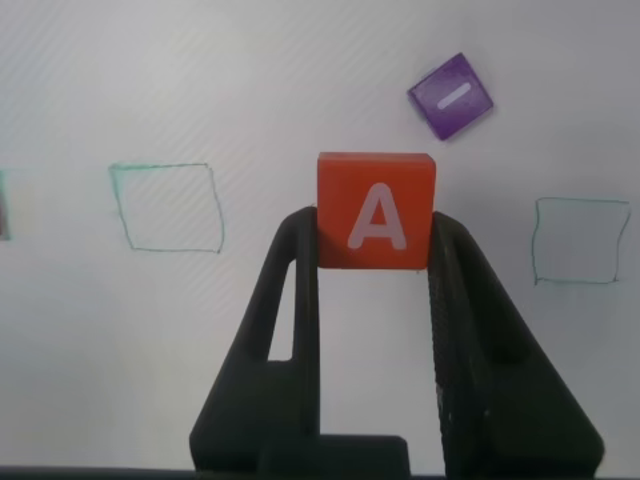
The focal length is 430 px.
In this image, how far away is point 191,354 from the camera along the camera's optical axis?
0.892ft

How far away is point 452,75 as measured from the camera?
7.91 inches

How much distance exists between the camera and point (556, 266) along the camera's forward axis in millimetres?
237

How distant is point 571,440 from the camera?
64 millimetres

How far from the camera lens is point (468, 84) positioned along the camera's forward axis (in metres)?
0.201

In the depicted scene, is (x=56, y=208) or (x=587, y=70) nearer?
(x=587, y=70)

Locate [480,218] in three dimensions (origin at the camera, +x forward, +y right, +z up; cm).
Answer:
(23.3, 8.8, 1.2)

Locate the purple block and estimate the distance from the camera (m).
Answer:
[454,96], 0.203 m

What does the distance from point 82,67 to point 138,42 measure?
0.034 m

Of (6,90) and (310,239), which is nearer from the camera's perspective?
(310,239)

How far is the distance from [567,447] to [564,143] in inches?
7.80

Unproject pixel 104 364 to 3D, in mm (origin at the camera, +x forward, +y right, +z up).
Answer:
(279, -137, -80)

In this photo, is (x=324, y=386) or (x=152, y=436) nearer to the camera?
(x=324, y=386)

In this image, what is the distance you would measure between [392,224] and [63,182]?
0.703 ft

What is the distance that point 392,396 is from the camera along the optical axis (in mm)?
269

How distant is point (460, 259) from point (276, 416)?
5.8cm

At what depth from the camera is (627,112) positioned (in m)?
0.212

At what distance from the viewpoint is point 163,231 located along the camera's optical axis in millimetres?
251
